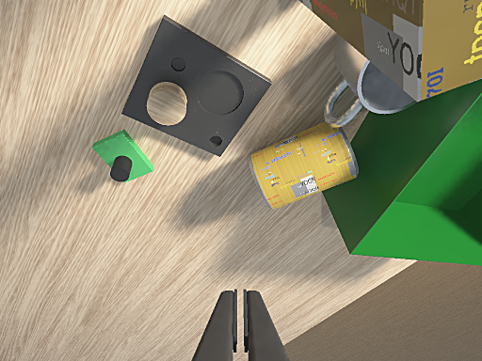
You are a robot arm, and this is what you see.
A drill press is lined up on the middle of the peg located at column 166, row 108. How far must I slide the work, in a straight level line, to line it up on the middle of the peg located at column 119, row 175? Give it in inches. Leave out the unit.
4.0
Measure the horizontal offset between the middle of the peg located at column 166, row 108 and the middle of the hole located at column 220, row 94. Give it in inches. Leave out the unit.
2.2
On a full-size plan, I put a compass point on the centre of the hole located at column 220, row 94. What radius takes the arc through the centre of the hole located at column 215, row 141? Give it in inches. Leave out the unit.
2.3
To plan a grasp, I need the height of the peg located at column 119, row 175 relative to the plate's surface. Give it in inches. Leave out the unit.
0.9
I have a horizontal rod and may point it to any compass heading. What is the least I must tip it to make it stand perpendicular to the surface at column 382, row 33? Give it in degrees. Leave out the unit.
0
